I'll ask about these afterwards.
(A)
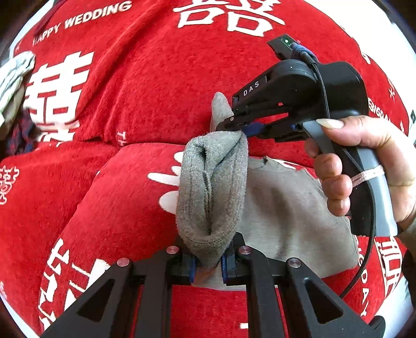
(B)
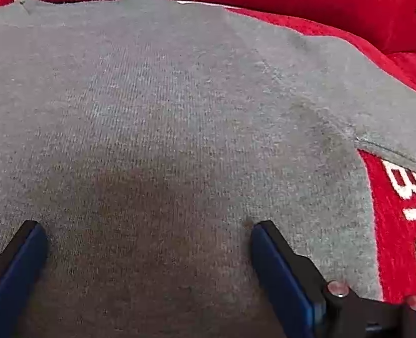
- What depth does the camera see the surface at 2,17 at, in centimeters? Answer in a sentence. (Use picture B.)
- The camera is separated from the surface at 2,17 by 24.0 centimetres.
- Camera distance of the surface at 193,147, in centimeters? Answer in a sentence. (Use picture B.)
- The depth of the surface at 193,147 is 14.8 centimetres.
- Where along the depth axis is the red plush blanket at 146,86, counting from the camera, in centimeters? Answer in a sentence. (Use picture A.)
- The distance from the camera to the red plush blanket at 146,86 is 28.7 centimetres.
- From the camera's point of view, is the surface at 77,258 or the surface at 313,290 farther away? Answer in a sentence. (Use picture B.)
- Of the surface at 313,290 and the surface at 77,258, the one farther from the camera is the surface at 77,258.
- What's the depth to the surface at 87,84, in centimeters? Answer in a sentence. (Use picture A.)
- Looking through the camera, the surface at 87,84 is about 25.6 centimetres away.
